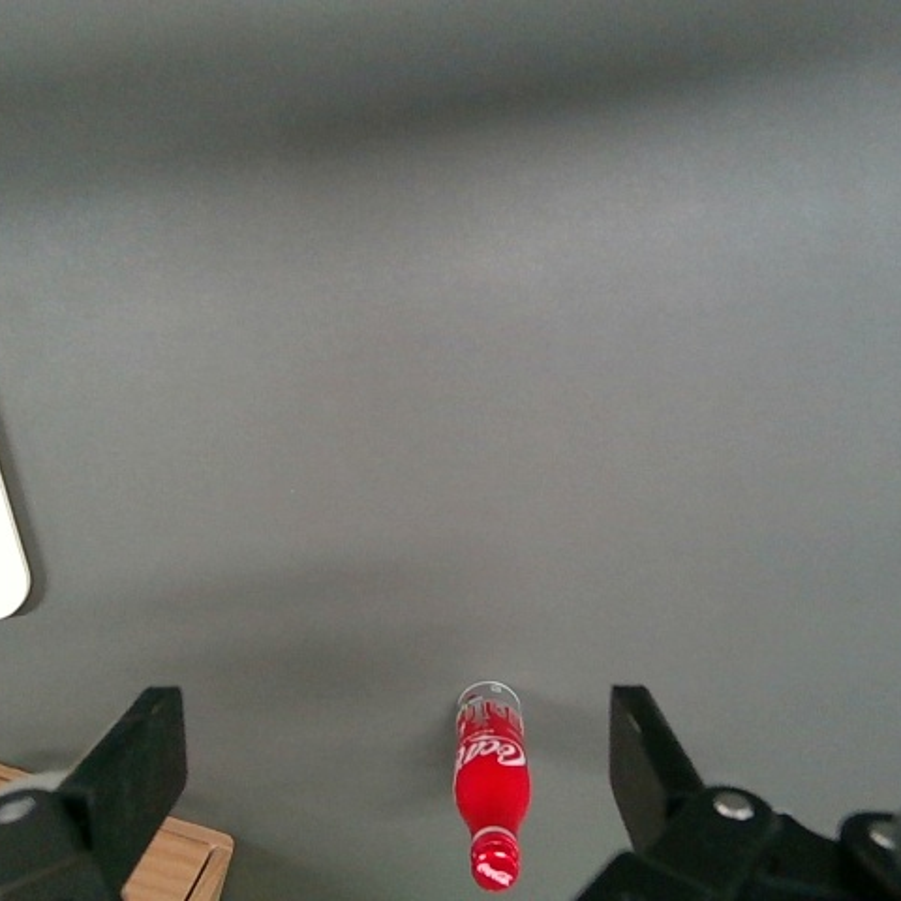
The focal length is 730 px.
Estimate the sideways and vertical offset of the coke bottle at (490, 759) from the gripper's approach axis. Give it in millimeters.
47 mm right / 202 mm down.

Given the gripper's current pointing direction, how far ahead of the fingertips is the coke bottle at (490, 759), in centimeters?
32.0 cm.

